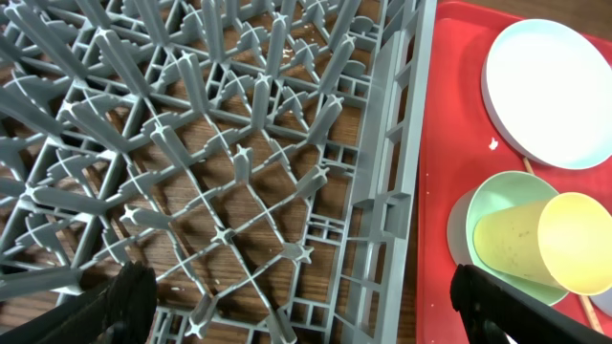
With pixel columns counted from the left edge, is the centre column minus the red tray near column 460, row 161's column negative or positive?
negative

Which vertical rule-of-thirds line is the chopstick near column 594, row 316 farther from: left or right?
left

